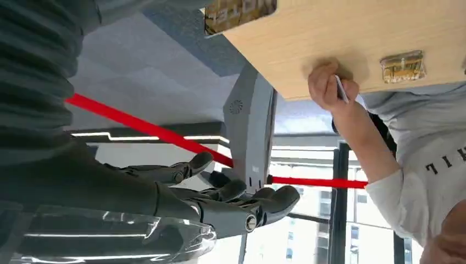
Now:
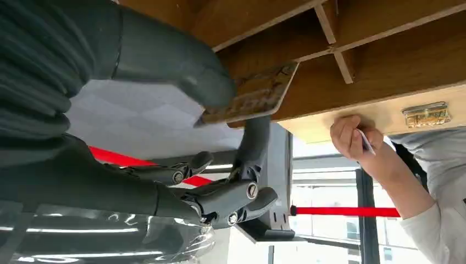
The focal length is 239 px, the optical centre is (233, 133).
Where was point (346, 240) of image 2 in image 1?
[318, 214]
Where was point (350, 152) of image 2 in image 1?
[325, 98]
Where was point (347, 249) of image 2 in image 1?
[317, 224]
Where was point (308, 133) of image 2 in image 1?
[287, 85]
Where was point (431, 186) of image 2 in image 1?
[399, 154]
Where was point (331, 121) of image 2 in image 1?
[309, 70]
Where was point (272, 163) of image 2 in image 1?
[252, 130]
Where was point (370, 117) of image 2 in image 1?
[349, 68]
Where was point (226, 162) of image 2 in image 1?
[211, 133]
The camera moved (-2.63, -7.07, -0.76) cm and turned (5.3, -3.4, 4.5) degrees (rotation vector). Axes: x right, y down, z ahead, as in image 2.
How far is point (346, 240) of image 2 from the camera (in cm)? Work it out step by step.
Same point in image 1: (318, 214)
Lens distortion: small
Corrected for the turn = (318, 214) rotated by (-5.3, 3.4, -4.5) degrees = (345, 234)
Disparity in y = 234 - 240 = -6 px, too small to triangulate
Depth by eye ≈ 309.4 cm
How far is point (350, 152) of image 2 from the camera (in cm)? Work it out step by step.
Same point in image 1: (325, 98)
Lens distortion: small
Corrected for the turn = (325, 98) rotated by (-5.3, 3.4, -4.5) degrees = (338, 112)
Disparity in y = 112 - 152 = -40 px
Pixels from centre = 112 - 133 = -21 px
Depth = (focal length · move down - pixels from centre · move ahead) / disparity = (239 · (-7.07) - (-21) · (-0.76)) / (-40) = (-1689.73 - 15.96) / (-40) = -1705.69 / (-40) = 42.6 cm
